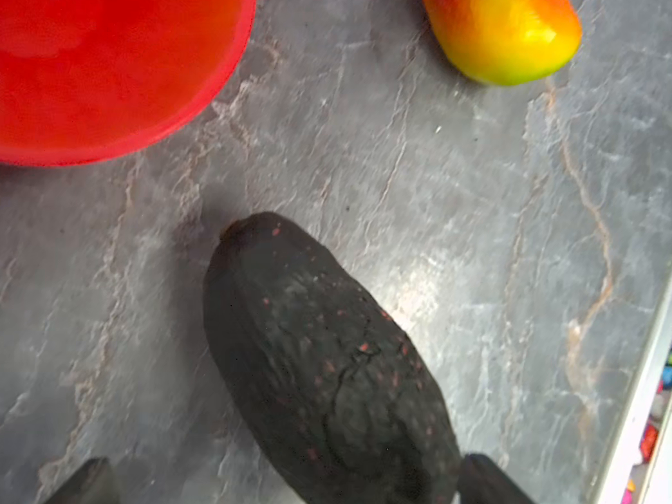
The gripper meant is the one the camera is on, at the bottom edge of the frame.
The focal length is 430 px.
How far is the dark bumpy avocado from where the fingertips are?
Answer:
roughly 2.4 centimetres
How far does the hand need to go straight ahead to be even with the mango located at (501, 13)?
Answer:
roughly 10.9 centimetres
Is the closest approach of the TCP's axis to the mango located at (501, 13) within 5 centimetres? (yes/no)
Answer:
no
